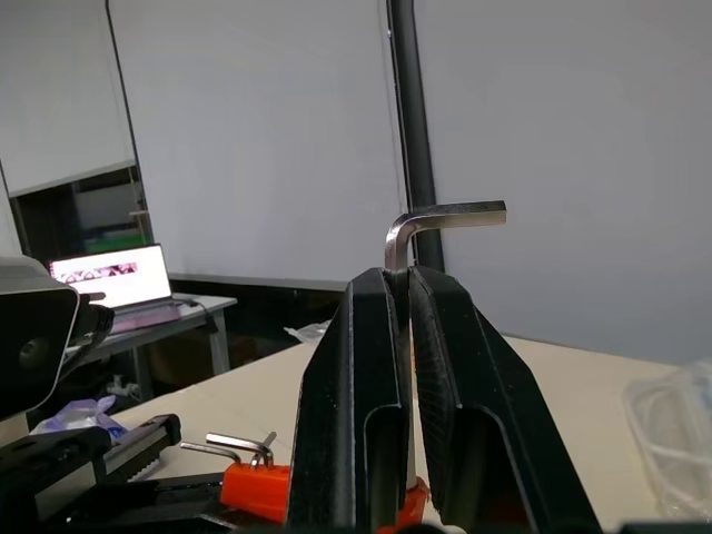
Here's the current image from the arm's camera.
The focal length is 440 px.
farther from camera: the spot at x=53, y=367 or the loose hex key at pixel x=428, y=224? the spot at x=53, y=367
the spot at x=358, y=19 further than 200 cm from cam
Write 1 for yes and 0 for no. 0
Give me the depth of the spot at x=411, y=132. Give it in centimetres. around 90.2 cm
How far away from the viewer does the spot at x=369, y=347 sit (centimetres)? around 6.7 cm
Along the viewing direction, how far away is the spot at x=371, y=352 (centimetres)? around 6.6 cm
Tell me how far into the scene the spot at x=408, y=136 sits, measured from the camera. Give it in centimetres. around 90.4 cm
